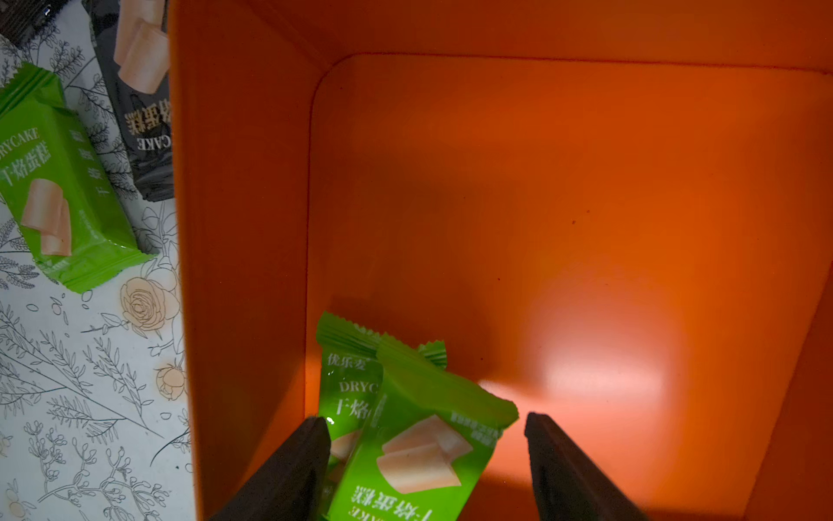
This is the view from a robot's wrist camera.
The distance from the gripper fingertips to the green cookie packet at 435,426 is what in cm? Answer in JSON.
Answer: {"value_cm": 0.6}
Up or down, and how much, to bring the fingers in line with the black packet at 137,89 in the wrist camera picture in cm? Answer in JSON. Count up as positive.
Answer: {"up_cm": 9.2}
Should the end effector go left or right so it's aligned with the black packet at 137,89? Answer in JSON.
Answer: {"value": "left"}
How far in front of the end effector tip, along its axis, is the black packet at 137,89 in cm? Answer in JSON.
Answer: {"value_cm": 6.6}
